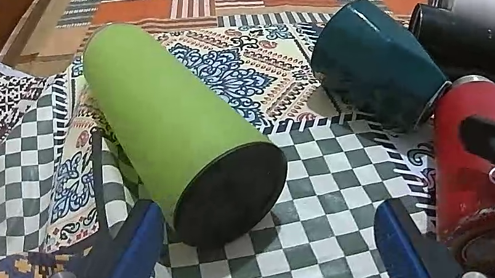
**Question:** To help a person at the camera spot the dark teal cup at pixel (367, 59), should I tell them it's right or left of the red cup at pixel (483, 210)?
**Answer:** left

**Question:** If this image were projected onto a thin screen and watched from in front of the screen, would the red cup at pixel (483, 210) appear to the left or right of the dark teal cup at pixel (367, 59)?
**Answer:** right

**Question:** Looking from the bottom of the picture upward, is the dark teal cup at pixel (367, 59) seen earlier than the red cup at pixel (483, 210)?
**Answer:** no

